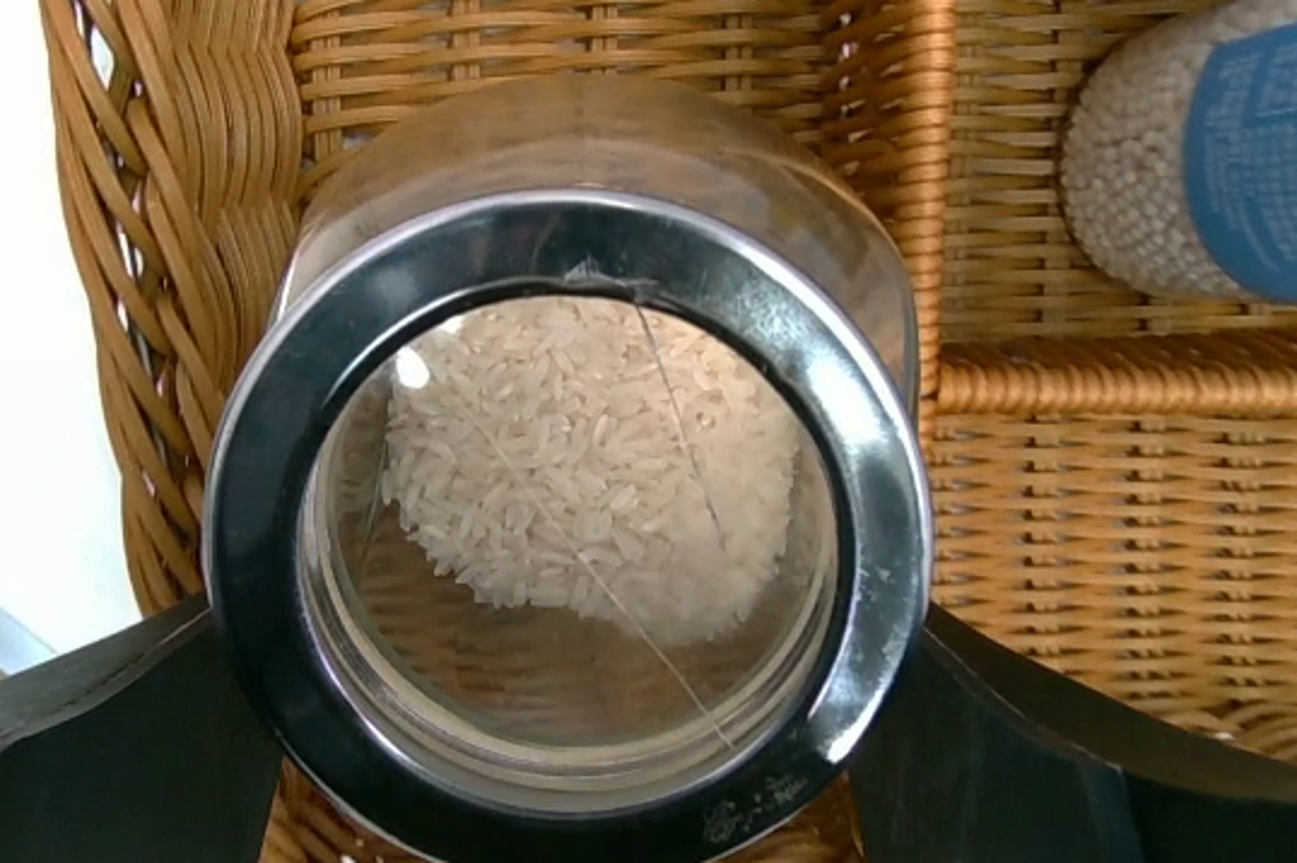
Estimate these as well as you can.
The jar at (570, 514) has a width of 7.4 centimetres.
The woven tray at (1158, 471) lies at a distance from the jar at (570, 514) of about 17.6 centimetres.
For the jar at (570, 514) versus the woven tray, the deeper object is the woven tray.
